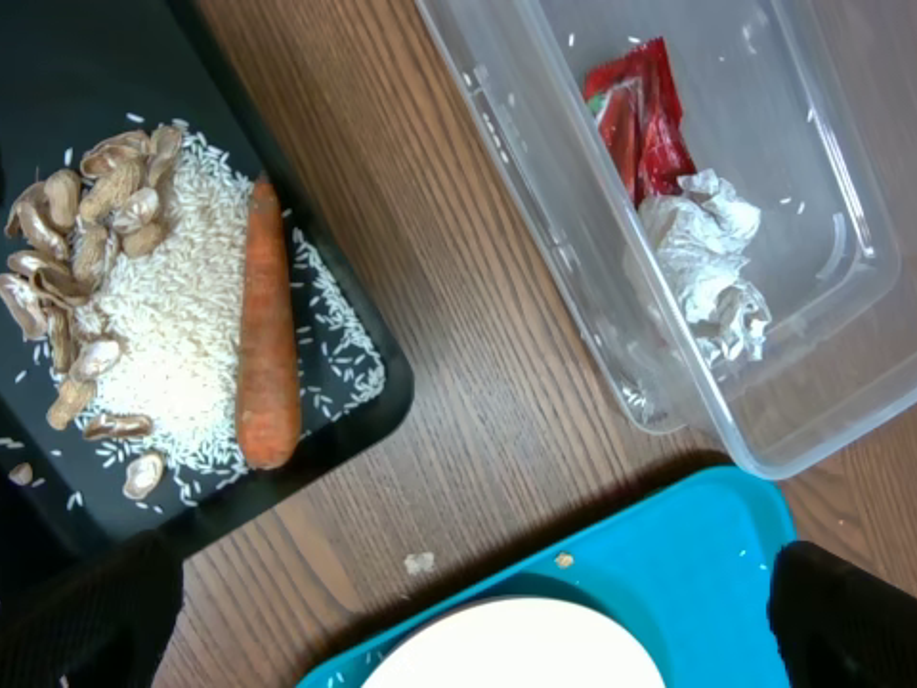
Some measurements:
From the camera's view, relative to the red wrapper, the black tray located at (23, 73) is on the left.
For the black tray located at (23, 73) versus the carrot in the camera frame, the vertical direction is up.
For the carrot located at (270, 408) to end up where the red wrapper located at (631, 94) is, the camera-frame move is 16.0 cm to the right, 14.4 cm up and 2.2 cm forward.
